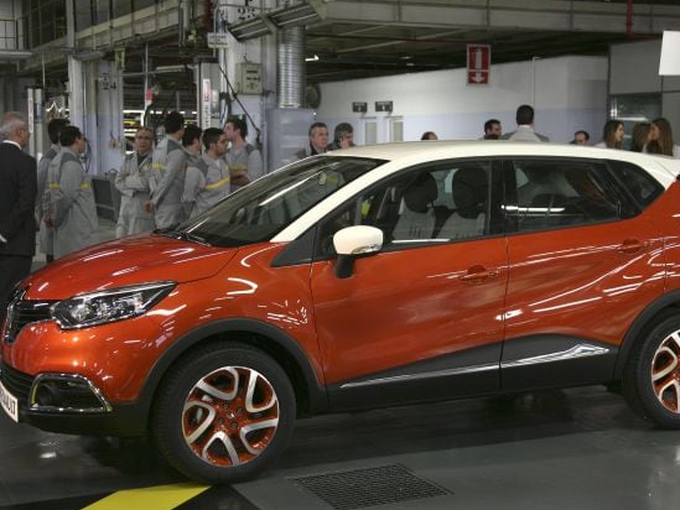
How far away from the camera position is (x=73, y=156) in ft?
31.7

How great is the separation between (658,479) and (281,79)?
9622 mm

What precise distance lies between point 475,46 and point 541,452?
1438 centimetres

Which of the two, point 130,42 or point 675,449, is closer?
point 675,449

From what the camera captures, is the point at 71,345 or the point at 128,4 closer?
the point at 71,345

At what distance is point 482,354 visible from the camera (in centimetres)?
553

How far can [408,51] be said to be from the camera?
23517 mm

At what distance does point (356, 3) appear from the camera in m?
16.0

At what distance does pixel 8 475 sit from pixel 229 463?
1134 millimetres

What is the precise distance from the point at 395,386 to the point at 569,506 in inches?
40.5

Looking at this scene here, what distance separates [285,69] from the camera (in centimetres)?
1394

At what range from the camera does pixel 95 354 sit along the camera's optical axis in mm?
4827

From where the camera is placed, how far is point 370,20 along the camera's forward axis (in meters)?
16.2

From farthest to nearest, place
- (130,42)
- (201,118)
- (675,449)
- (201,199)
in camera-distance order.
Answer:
(130,42) → (201,118) → (201,199) → (675,449)

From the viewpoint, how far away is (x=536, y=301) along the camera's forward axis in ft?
18.5

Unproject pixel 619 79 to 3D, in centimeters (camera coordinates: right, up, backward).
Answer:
(467, 292, -1787)

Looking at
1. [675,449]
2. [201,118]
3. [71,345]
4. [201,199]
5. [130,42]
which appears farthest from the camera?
[130,42]

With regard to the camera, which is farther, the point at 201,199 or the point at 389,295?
the point at 201,199

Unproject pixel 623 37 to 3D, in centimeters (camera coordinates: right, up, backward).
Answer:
(510, 391, -1927)

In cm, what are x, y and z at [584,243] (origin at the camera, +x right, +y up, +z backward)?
(131, 6, -576)

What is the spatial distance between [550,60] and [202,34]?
5.85 m

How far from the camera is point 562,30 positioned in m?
17.3

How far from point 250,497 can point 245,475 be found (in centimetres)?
18
